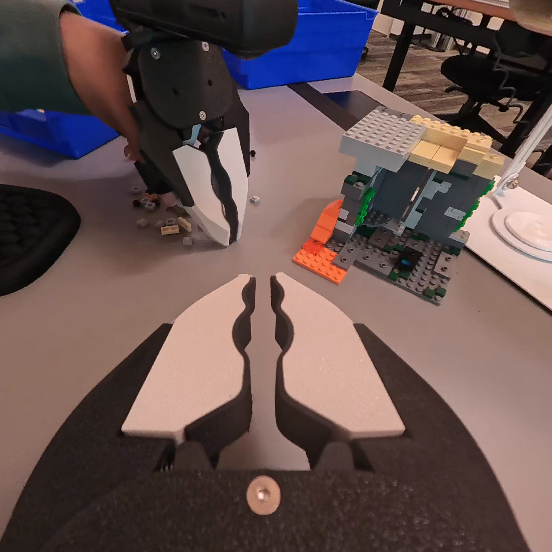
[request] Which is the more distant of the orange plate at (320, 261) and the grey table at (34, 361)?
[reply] The orange plate.
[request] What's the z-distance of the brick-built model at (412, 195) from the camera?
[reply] Roughly 268 mm.
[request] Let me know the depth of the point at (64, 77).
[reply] Roughly 207 mm.
